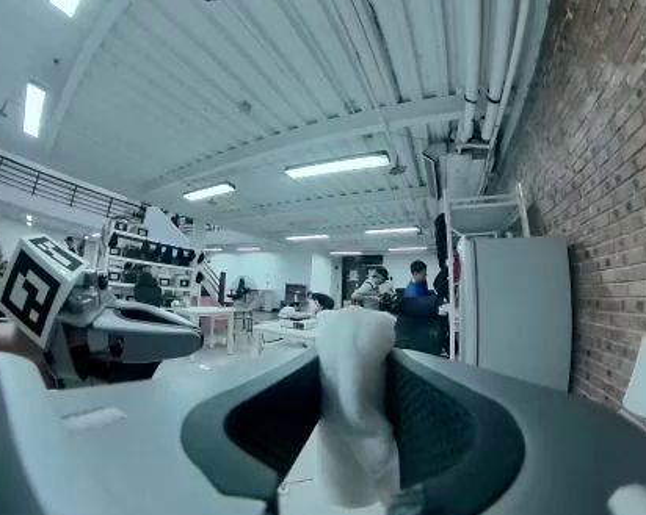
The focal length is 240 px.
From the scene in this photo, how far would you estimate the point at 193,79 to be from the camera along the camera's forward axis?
1.69m

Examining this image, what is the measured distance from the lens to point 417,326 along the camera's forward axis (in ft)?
6.36

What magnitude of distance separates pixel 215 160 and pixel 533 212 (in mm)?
3649

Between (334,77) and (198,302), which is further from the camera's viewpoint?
(198,302)

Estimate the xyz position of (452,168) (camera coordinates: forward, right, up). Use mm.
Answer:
(2250, 1417, 980)

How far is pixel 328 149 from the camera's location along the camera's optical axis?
9.042 ft

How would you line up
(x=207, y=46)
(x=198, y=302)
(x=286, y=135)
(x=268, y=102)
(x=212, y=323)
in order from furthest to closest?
(x=198, y=302) → (x=212, y=323) → (x=286, y=135) → (x=268, y=102) → (x=207, y=46)

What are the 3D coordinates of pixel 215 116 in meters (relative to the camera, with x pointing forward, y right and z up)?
(2.243, -1.211, 1.496)

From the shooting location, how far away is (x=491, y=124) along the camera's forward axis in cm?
135.1

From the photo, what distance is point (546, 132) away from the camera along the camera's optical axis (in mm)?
905

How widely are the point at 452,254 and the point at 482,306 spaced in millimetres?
631

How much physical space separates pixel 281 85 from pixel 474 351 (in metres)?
2.42

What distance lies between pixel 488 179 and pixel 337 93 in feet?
6.31

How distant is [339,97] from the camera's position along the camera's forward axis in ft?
6.18

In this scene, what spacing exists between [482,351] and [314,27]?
2236mm

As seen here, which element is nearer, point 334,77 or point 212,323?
point 334,77

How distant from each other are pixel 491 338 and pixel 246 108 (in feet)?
8.99

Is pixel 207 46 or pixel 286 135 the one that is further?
pixel 286 135

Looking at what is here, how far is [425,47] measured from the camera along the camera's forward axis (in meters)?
1.22

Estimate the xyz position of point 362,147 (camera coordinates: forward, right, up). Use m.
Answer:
(2.662, 0.468, 1.338)

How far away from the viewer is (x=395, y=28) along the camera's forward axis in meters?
1.12

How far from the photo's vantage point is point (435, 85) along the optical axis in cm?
154.4

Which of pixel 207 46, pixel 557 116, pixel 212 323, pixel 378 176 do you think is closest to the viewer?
pixel 557 116
